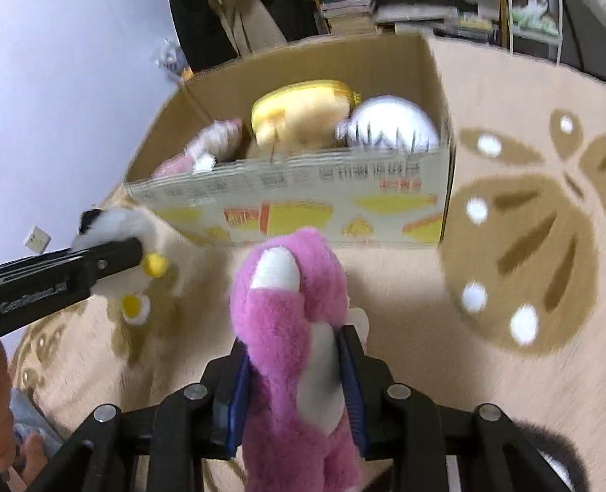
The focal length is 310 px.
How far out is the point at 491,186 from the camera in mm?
227

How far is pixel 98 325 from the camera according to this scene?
282 millimetres

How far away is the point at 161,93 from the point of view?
1099 millimetres

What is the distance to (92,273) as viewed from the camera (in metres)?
0.128

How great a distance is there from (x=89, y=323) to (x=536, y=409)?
0.434 metres

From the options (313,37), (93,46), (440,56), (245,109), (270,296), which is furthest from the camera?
(313,37)

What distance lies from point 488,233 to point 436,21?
1.030 m

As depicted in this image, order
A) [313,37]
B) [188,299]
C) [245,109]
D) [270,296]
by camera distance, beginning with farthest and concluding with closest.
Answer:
[313,37]
[245,109]
[188,299]
[270,296]

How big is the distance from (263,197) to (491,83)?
336 millimetres

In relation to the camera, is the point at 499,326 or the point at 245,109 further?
the point at 245,109

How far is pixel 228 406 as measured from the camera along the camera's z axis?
7.1 cm

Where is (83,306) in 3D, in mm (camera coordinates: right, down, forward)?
(-274, 74, 306)

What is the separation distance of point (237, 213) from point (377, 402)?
0.604ft

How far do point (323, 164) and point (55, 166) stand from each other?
1169 mm

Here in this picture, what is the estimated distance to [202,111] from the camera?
12.21 inches

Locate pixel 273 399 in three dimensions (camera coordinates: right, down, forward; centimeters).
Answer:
(-0.9, 5.0, 9.0)

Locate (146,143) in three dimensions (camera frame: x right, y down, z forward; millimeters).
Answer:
(-143, -96, 245)

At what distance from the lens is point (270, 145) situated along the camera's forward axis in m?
0.198

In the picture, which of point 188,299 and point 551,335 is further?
point 188,299

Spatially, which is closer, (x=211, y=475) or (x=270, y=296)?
(x=270, y=296)

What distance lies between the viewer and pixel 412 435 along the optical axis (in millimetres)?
58

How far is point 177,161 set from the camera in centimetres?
24.8

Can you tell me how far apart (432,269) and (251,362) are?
0.164 meters
